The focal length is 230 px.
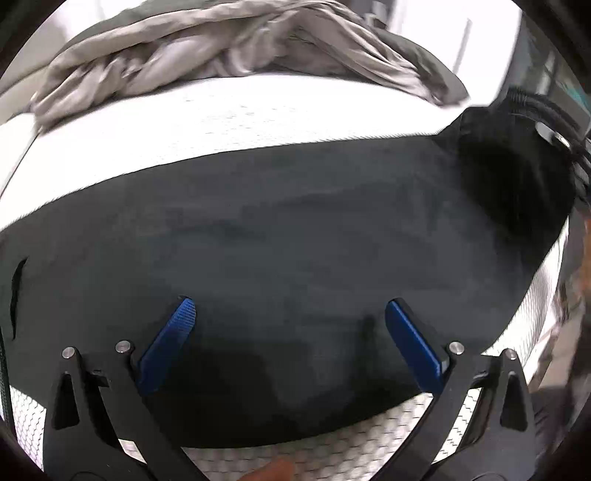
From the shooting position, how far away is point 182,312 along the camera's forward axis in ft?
0.33

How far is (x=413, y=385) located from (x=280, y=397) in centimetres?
9.2

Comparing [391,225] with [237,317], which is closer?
[237,317]

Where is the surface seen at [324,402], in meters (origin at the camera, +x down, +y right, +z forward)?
(0.098, 0.020, 0.112)

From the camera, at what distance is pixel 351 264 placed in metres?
0.17

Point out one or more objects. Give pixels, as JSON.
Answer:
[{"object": "bed", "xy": [222, 122]}]

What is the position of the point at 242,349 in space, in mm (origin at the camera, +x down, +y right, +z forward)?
(67, -30, 126)

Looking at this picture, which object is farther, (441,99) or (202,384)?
(441,99)

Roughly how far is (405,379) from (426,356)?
0.264 ft

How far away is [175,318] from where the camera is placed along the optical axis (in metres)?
0.09

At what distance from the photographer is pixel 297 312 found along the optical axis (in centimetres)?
14.6

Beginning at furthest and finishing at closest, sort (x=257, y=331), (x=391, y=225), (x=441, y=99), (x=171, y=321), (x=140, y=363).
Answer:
1. (x=441, y=99)
2. (x=391, y=225)
3. (x=257, y=331)
4. (x=171, y=321)
5. (x=140, y=363)

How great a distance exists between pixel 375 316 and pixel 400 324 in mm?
54

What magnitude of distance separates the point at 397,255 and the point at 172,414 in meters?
0.20

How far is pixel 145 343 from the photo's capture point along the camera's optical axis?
0.07 m

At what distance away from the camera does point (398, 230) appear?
0.20 m

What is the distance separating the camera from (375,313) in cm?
14.9

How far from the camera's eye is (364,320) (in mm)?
146
